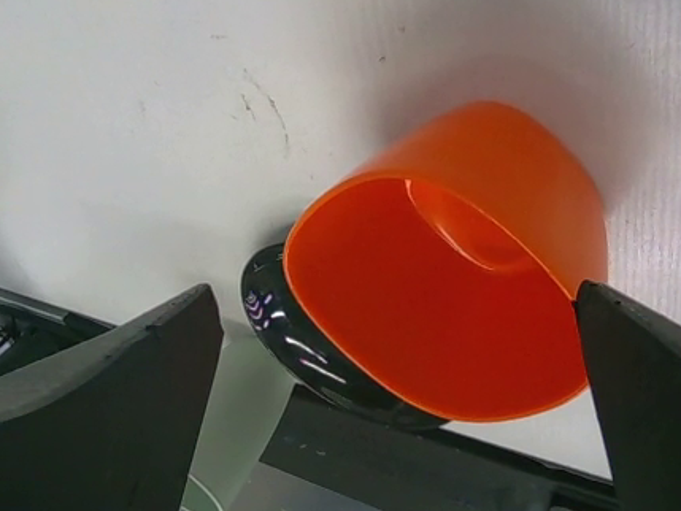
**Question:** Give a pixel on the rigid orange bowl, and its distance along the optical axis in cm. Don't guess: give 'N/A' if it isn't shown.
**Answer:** <451, 270>, 28.4 cm

